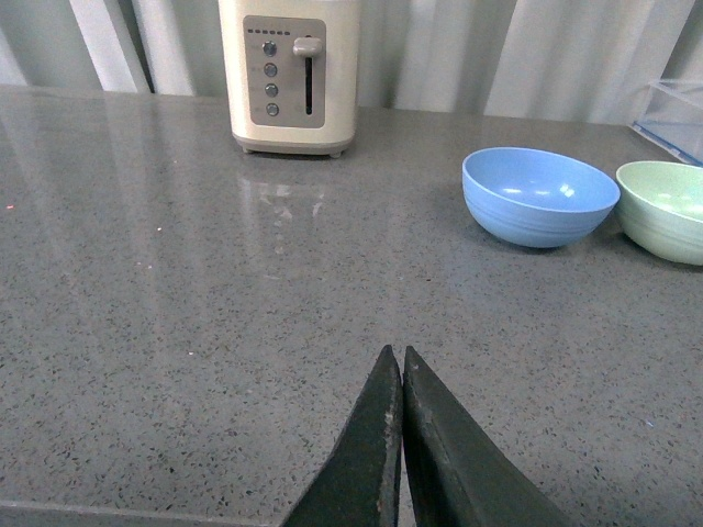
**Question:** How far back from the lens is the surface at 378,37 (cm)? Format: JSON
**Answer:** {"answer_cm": 69.0}

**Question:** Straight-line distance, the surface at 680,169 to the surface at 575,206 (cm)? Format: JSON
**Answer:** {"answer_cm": 12.0}

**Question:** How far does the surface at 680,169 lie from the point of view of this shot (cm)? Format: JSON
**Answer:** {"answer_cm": 42.1}

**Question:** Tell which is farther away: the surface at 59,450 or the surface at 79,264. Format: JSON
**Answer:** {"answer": "surface at 79,264"}

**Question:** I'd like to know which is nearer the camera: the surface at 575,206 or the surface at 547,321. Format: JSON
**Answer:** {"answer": "surface at 547,321"}

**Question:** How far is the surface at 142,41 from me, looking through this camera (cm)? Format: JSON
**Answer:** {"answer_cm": 71.2}

